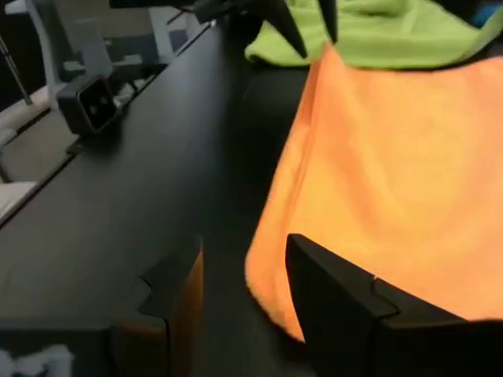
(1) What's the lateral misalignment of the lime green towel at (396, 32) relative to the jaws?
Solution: Right: 20.0 cm.
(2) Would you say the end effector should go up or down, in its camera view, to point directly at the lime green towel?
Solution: Up.
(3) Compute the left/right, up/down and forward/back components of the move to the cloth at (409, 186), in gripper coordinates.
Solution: Right: 12.2 cm / down: 2.2 cm / forward: 11.8 cm.
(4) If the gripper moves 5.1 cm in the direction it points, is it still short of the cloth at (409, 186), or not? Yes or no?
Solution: Yes.
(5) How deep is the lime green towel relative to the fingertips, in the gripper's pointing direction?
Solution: Approx. 32.9 cm.
